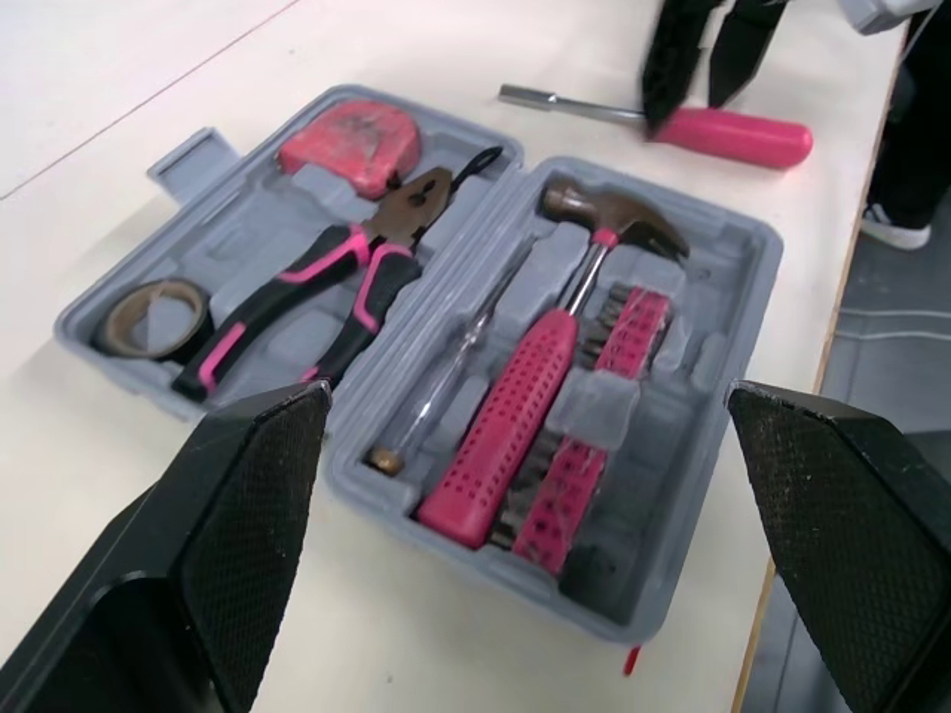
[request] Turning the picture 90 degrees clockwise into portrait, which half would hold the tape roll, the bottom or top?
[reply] top
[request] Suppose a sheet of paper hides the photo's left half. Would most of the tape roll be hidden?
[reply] yes
